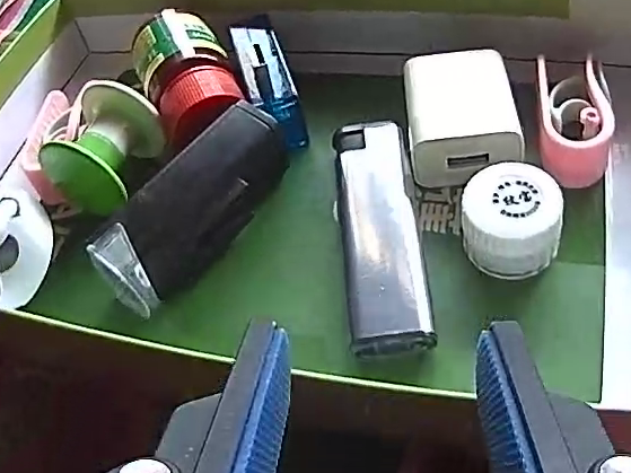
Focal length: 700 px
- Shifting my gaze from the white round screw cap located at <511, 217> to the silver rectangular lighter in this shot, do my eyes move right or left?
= left
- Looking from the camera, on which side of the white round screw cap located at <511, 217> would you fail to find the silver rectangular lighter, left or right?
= right
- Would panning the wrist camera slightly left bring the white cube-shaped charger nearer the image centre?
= no
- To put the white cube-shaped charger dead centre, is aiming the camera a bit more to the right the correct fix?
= yes
